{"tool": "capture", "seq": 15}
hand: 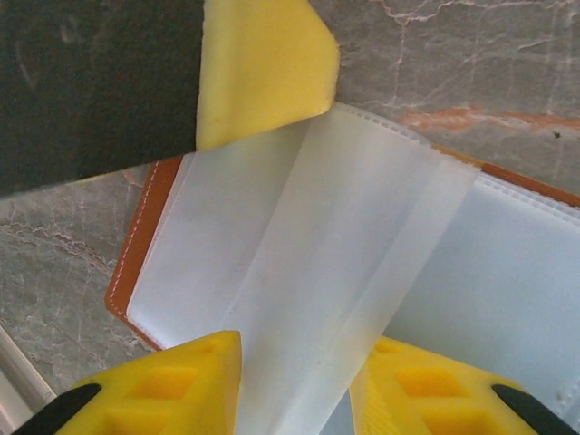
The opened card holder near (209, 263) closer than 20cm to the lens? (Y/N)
Y

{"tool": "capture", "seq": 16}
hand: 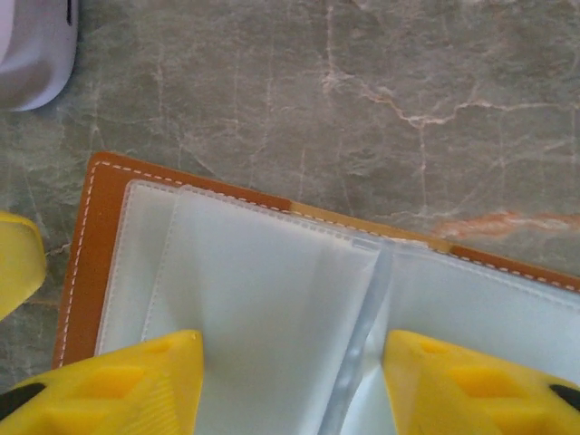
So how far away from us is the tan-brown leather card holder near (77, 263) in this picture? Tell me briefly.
Depth: 11.2cm.

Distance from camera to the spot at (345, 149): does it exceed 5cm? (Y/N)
Y

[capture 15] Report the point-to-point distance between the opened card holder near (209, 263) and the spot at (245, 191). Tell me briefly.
Somewhere around 3.0cm.

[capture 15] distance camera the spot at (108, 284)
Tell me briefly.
Somewhere near 15.2cm.

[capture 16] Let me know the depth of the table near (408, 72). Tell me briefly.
The camera is 9.2cm from the table near (408, 72).

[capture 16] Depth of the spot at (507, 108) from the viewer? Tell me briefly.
The depth is 8.8cm.

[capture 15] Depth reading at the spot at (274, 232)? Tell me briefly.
The spot at (274, 232) sits about 11.5cm away.

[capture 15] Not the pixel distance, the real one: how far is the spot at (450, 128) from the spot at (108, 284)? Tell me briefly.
approx 14.5cm

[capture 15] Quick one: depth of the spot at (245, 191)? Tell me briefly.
Depth: 12.0cm.

